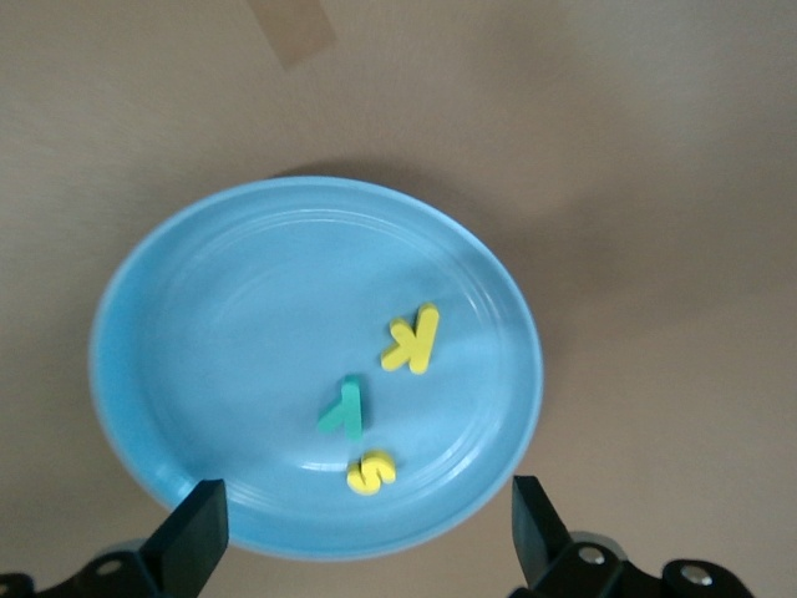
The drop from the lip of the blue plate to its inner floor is 2.2 centimetres.
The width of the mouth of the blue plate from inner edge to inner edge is 19.0 centimetres.
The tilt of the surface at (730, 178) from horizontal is 0 deg.
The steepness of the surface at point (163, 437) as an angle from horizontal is 45 deg.
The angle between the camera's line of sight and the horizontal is 68 deg.
